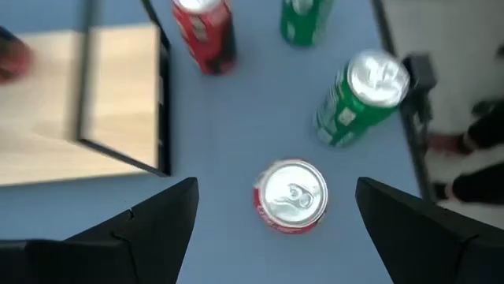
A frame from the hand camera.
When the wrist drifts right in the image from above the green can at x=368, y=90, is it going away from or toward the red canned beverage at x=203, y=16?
away from
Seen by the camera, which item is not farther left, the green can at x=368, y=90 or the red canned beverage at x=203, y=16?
the green can
